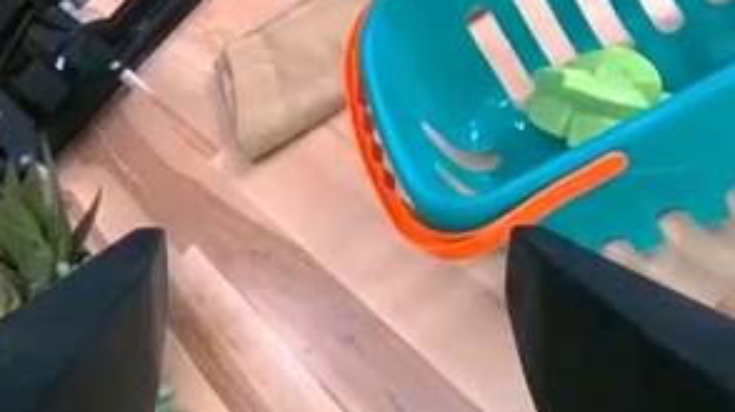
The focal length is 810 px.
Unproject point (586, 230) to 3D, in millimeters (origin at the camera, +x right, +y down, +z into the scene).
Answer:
(84, 9, 332)

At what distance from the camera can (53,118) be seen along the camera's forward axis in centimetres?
64.2

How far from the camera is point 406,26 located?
389 millimetres

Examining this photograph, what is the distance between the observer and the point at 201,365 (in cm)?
44.9

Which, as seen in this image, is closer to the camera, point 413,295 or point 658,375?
point 658,375

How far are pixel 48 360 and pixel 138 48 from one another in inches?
25.09

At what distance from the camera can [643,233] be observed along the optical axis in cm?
34.2

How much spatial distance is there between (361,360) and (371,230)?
74 mm

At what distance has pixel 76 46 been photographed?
0.655 m

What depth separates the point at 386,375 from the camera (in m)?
0.389

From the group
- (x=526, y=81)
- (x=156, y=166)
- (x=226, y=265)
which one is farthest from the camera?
(x=156, y=166)

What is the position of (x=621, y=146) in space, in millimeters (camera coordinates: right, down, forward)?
(80, -20, 271)

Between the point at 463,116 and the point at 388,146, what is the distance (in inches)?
3.75

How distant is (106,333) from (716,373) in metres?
0.053

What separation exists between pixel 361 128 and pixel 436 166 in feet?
0.123

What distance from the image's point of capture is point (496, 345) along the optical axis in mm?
370

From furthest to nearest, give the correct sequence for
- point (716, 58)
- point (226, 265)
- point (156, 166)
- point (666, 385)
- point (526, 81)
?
point (156, 166)
point (226, 265)
point (526, 81)
point (716, 58)
point (666, 385)

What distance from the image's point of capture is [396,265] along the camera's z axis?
41.9 cm

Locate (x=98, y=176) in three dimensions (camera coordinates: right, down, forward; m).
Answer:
(-0.206, -0.023, 0.603)

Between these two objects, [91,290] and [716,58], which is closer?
[91,290]

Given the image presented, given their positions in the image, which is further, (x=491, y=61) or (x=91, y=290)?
(x=491, y=61)

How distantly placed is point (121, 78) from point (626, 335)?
62.8 cm

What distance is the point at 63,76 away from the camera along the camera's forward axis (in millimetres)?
642
